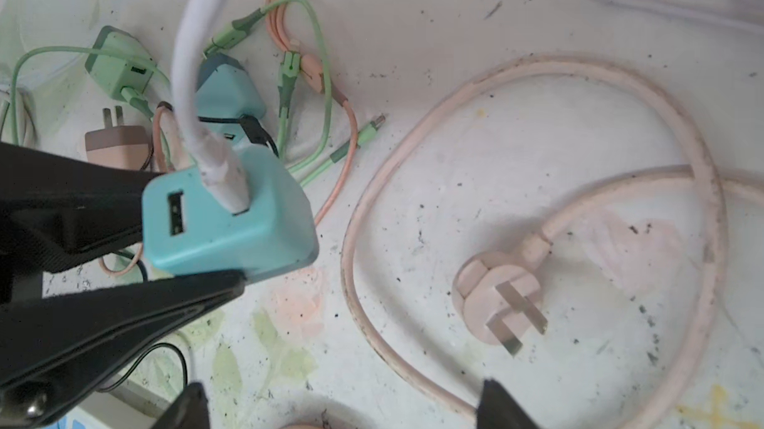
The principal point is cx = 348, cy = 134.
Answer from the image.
Prompt: Determine where the charger lies with respect to the gripper's fingertips, reporting x, y, z in centimeters with camera axes x right, y down, z forward.
Response: (-2.7, -3.6, 1.5)

